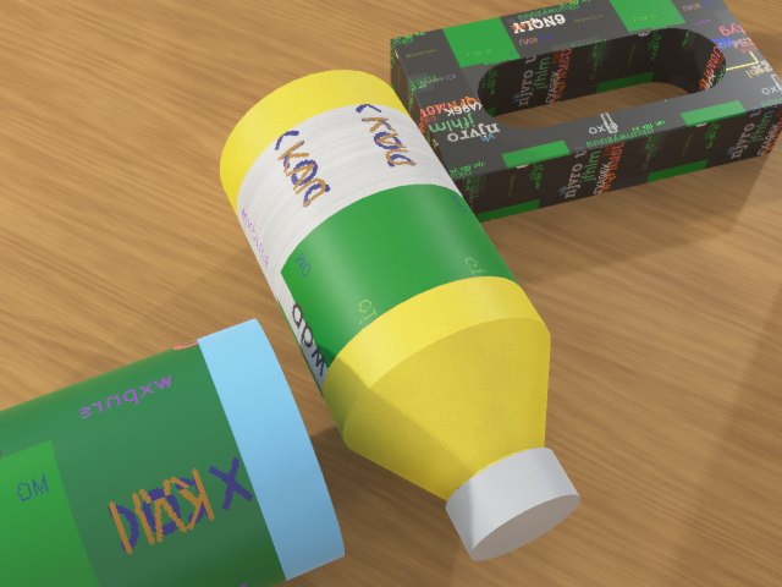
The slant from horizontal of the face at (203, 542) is 52°.
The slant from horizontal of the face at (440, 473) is 68°.
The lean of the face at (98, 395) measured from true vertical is 62°.
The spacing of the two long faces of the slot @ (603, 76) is 1.2 inches.
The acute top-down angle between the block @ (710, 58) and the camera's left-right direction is 16°.
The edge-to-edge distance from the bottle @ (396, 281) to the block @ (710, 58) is 0.2 inches.
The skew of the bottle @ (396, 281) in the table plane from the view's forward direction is 25°.
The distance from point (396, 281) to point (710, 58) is 6.6 inches.
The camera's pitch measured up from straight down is 33°.
